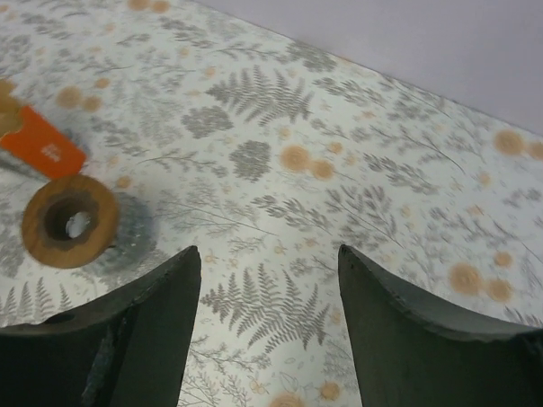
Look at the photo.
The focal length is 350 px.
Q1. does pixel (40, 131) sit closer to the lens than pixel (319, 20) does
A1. Yep.

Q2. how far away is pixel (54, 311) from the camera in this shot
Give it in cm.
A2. 43.7

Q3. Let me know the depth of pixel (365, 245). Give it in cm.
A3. 44.3

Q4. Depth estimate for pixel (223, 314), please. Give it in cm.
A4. 42.6

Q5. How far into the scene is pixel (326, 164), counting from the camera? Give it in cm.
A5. 48.0

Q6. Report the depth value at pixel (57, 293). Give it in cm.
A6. 44.3

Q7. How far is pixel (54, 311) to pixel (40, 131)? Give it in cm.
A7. 22.2

